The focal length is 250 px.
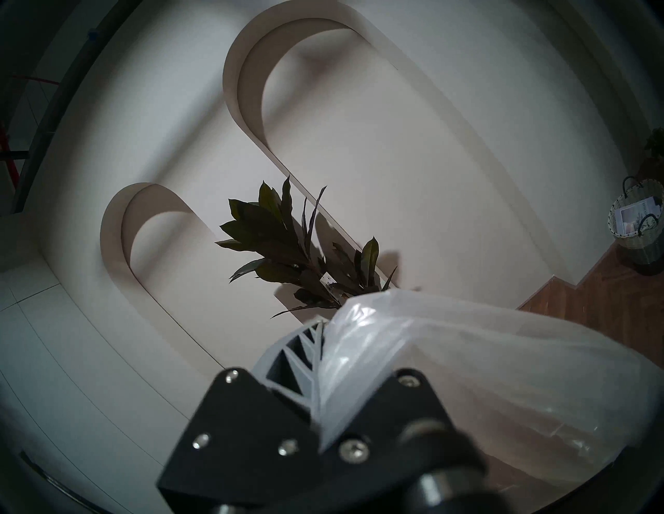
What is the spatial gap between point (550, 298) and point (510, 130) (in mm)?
982

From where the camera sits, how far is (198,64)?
111.4cm

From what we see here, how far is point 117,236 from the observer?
4.997ft

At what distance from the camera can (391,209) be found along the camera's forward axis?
1.384 meters

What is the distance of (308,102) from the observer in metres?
1.294

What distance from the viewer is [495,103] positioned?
104.3cm

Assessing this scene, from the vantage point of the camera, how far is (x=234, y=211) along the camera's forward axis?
91.5 cm

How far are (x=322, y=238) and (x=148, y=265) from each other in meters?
1.249

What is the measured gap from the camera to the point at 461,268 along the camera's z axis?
1.421 metres

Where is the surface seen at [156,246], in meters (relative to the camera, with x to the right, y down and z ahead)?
(-1.122, -0.057, 1.558)

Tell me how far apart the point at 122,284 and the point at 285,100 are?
5.026 feet

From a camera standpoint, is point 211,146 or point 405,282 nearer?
point 211,146

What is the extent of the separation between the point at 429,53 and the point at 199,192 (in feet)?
4.305

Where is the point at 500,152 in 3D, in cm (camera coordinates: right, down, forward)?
(82.6, -49.2, 109.7)

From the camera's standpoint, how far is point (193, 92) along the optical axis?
45.23 inches

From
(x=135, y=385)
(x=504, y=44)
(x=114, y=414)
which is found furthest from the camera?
(x=135, y=385)

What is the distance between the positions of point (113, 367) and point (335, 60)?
2.326 metres

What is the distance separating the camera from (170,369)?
60.53 inches

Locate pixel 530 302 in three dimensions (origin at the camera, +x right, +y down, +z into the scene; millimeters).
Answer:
(1257, 291, 1403)

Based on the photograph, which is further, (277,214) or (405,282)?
(405,282)

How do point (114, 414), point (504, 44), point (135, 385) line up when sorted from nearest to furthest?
point (504, 44), point (114, 414), point (135, 385)

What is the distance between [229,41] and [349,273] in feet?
4.282

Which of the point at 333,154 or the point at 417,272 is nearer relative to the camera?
the point at 333,154
